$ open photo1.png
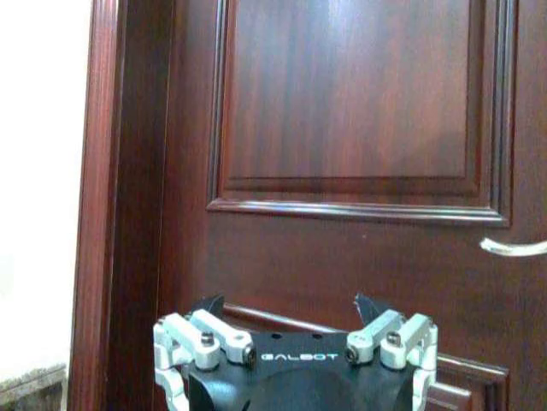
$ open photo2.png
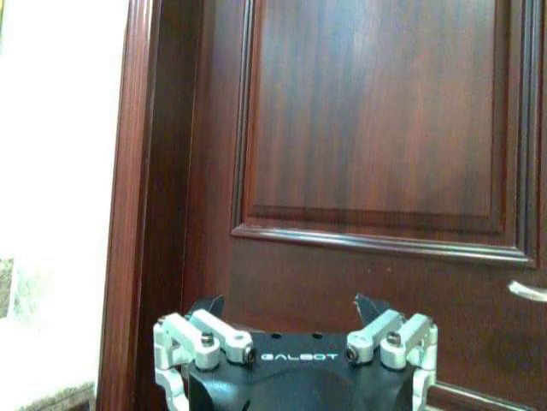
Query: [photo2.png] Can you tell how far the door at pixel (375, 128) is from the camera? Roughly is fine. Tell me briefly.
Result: Depth: 42 centimeters.
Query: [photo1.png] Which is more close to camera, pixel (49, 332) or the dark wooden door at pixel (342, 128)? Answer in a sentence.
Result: The dark wooden door at pixel (342, 128) is closest.
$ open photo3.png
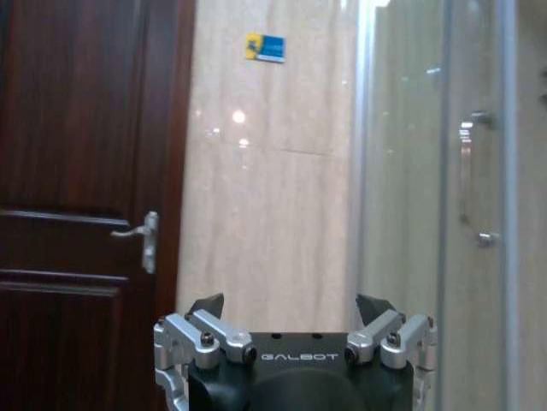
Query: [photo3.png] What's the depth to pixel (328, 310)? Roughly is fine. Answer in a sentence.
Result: I'd estimate 84 centimeters.
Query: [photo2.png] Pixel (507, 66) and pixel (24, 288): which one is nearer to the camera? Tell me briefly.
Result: Pixel (507, 66), I think.
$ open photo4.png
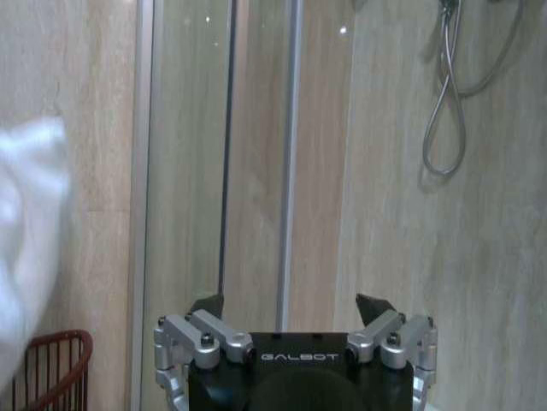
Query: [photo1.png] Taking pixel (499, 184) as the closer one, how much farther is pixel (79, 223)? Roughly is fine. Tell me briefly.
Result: About 16 centimeters.
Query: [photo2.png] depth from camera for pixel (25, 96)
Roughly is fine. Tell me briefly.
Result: 71 centimeters or so.
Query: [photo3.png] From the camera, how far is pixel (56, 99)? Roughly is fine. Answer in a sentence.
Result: I'd estimate 90 centimeters.
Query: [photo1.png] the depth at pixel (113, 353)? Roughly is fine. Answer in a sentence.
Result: It's roughly 48 centimeters from the lens.
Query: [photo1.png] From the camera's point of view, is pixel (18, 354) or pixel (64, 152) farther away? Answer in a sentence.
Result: Pixel (64, 152) is more distant.
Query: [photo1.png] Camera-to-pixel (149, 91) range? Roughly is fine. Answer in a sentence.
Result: It's about 53 centimeters away.
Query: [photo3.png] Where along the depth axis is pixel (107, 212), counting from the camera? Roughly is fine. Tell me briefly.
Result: Depth: 90 centimeters.
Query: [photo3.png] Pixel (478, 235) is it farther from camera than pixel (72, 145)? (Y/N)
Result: N.
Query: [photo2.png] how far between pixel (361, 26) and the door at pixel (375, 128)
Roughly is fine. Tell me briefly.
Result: 13 centimeters or so.
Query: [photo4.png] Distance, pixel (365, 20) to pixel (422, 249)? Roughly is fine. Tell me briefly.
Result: Straight line: 74 centimeters.
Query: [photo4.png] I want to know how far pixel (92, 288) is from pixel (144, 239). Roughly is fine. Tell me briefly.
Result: Roughly 14 centimeters in a straight line.
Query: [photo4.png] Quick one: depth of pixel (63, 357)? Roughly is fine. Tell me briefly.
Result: Depth: 61 centimeters.
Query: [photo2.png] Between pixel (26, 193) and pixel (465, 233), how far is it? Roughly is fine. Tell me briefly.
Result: Roughly 96 centimeters in a straight line.
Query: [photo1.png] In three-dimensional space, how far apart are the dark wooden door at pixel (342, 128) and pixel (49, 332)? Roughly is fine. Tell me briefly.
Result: Estimated: 60 centimeters.
